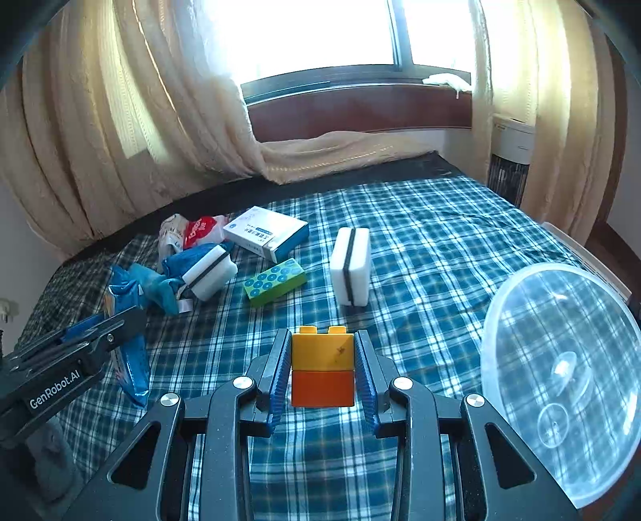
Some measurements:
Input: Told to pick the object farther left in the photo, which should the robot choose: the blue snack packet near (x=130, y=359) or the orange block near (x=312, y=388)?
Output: the blue snack packet
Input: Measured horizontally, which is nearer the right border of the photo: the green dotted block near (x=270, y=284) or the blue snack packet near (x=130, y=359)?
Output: the green dotted block
